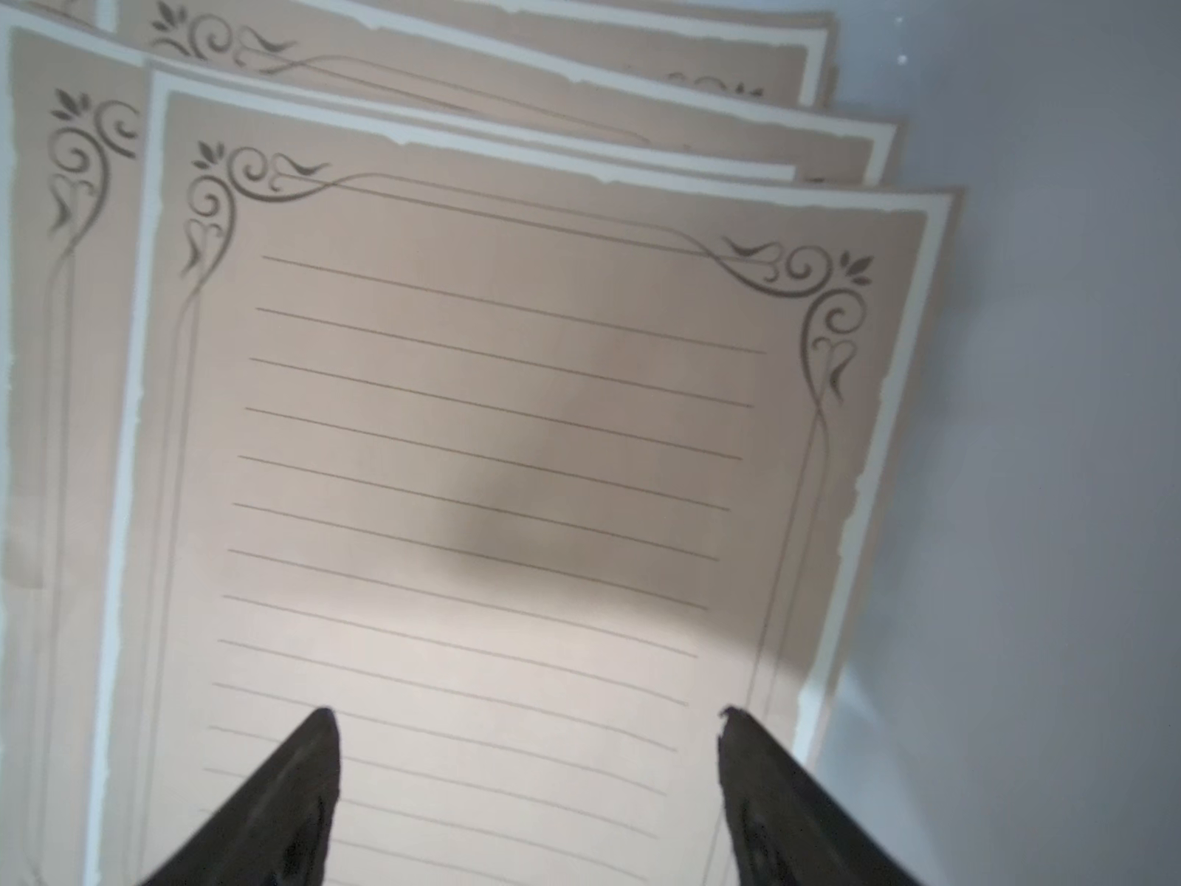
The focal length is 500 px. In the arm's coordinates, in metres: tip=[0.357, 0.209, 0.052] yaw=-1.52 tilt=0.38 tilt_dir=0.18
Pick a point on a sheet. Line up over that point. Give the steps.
Sheet: at (505, 444)
Where the gripper would land: (536, 638)
Gap right in the image ≈ -0.009 m
Gap up in the image ≈ 0.048 m
Image right, in the arm's axes = (cos(yaw), sin(yaw)) = (cos(-1.52), sin(-1.52)) = (0.051, -0.999)
Image up, in the arm's axes = (-sin(yaw), cos(yaw)) = (0.999, 0.051)
Move = gap right × image right + gap up × image up = -0.009 × (0.051, -0.999) + 0.048 × (0.999, 0.051) = (0.047, 0.011) m
Goal = tip + move = (0.357, 0.209) + (0.047, 0.011) = (0.404, 0.220) m
Distance to move = √(0.047² + 0.011²) = 0.048 m
Already lined up (within 0.02 m)? 0.048 ≥ 0.02, so no
